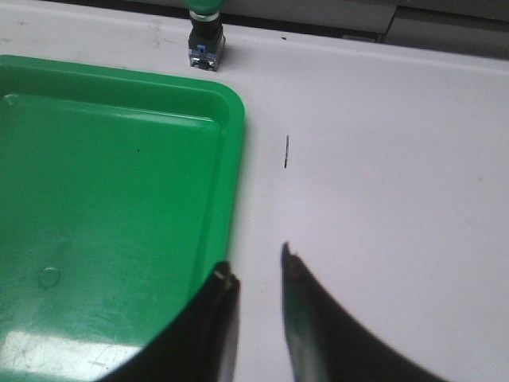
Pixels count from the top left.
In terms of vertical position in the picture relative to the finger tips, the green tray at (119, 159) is further up.
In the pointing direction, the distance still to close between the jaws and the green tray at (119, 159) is 243 millimetres.
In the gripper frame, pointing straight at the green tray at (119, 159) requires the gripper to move down.
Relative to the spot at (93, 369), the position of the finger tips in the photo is higher.
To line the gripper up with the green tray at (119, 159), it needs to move 125 millimetres left.
